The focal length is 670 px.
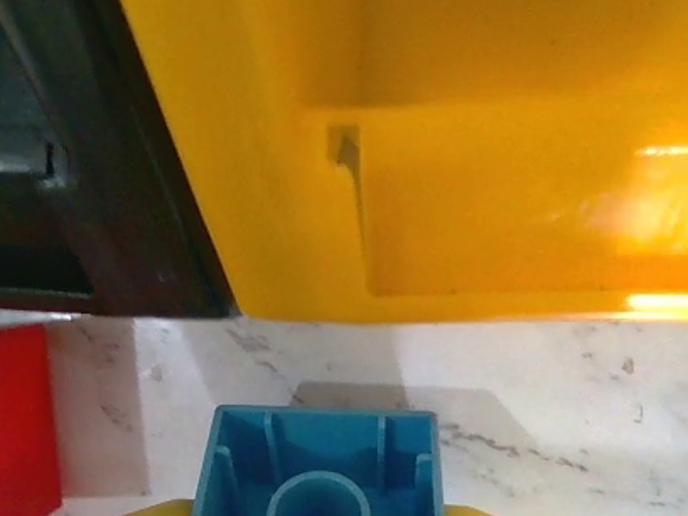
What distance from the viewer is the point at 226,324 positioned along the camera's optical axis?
4.32 inches

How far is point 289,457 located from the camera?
9.8cm

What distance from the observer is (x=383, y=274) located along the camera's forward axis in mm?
68

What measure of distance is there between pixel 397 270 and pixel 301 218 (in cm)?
1.2

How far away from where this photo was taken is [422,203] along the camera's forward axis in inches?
2.47

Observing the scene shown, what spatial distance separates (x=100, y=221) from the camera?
66mm

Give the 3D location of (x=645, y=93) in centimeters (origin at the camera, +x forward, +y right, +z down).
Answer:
(9.7, 4.3, -2.3)

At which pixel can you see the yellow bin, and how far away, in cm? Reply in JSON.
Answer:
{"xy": [532, 130], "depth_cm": 5.8}

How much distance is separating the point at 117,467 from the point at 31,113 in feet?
0.207

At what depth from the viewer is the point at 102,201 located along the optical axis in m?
0.064

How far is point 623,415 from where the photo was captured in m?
0.101

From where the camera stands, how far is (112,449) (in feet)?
0.369

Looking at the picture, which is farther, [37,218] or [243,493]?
[243,493]

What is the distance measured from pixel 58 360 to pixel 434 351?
6.5cm

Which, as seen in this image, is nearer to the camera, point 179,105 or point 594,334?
point 179,105

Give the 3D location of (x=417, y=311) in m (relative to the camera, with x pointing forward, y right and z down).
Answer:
(0.070, 0.008, 0.006)
